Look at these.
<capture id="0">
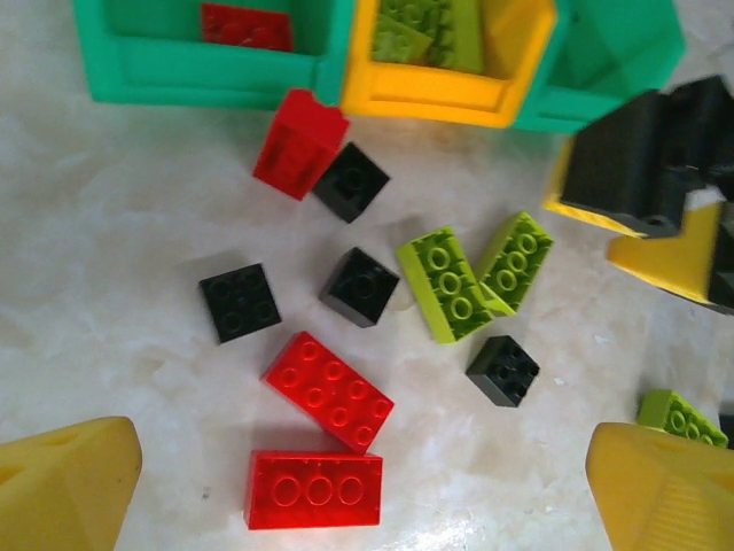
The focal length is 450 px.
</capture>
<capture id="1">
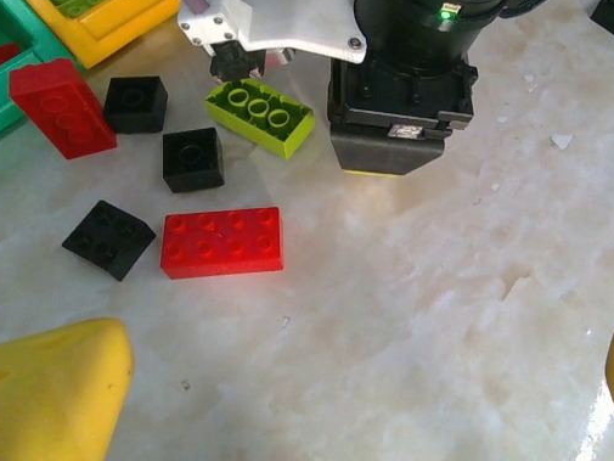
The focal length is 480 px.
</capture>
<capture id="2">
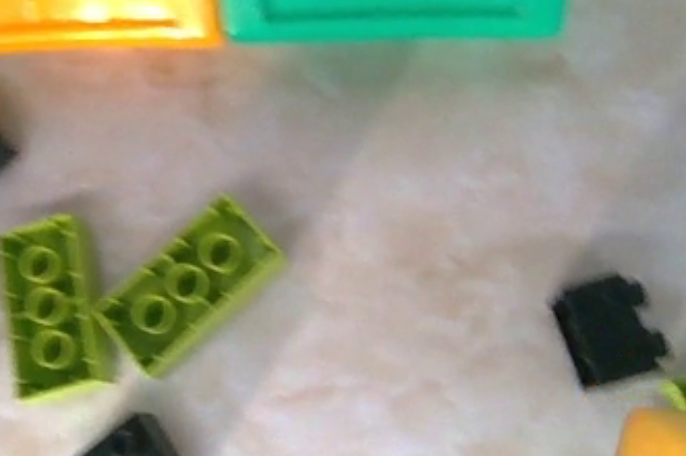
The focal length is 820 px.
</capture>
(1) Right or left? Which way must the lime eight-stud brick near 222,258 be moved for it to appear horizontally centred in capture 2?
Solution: right
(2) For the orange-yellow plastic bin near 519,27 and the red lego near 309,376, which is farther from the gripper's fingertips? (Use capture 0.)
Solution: the orange-yellow plastic bin
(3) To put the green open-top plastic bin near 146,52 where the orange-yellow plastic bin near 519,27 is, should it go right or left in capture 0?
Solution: right
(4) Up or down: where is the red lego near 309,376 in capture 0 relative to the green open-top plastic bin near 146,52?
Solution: down
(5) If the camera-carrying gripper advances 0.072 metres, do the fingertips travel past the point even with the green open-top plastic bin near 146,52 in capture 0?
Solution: nope
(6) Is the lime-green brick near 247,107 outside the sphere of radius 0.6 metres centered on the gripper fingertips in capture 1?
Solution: nope
